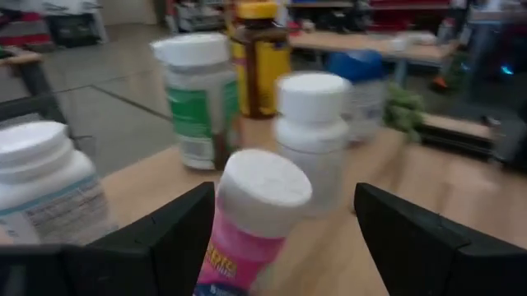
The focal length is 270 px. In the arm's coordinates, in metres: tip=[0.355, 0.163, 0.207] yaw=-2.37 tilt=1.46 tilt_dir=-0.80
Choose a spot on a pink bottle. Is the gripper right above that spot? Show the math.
Pink bottle: at (264, 187)
Spot straight below the gripper: (289, 196)
Offset right in the image ≈ -0.011 m
Offset up in the image ≈ -0.004 m
Image right, in the arm's axes = (cos(yaw), sin(yaw)) = (cos(-2.37), sin(-2.37)) = (-0.717, -0.697)
Image up, in the arm's axes = (-sin(yaw), cos(yaw)) = (0.697, -0.717)
Move = offset right × image right + offset up × image up = -0.011 × (-0.717, -0.697) + (-0.004) × (0.697, -0.717) = (0.005, 0.011) m
Target = tip + move = (0.355, 0.163) + (0.005, 0.011) = (0.360, 0.174) m
Distance to move = √(0.005² + 0.011²) = 0.012 m
Lined up (within 0.02 m)? 0.012 < 0.02, so yes
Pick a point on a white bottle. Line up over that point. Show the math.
White bottle: at (314, 91)
Spot straight below the gripper: (289, 196)
Offset right in the image ≈ 0.018 m
Offset up in the image ≈ 0.062 m
Image right, in the arm's axes = (cos(yaw), sin(yaw)) = (cos(-2.37), sin(-2.37)) = (-0.717, -0.697)
Image up, in the arm's axes = (-sin(yaw), cos(yaw)) = (0.697, -0.717)
Move = offset right × image right + offset up × image up = 0.018 × (-0.717, -0.697) + 0.062 × (0.697, -0.717) = (0.030, -0.057) m
Target = tip + move = (0.355, 0.163) + (0.030, -0.057) = (0.385, 0.106) m
Distance to move = √(0.030² + (-0.057)²) = 0.064 m
Lined up to begin with (within 0.02 m)? 0.064 ≥ 0.02, so no
